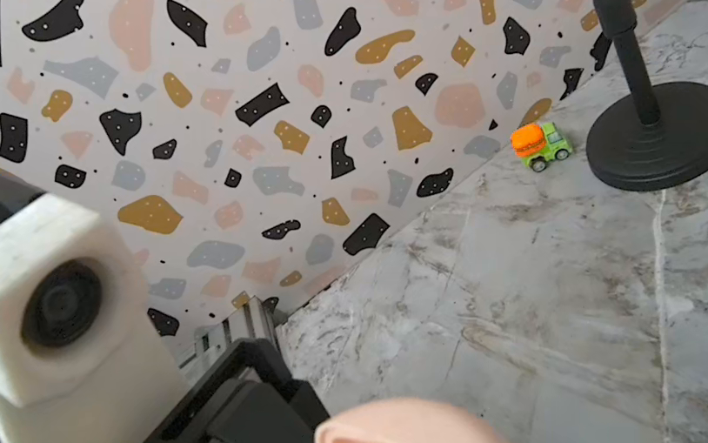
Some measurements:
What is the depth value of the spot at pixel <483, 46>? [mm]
642 millimetres
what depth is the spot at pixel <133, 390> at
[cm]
16.2 centimetres
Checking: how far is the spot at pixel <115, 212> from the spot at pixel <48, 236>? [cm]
51.8 centimetres
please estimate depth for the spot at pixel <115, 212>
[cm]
60.2 centimetres
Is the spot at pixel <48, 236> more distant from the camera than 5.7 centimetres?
yes
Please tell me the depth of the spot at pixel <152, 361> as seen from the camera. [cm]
16.6 centimetres
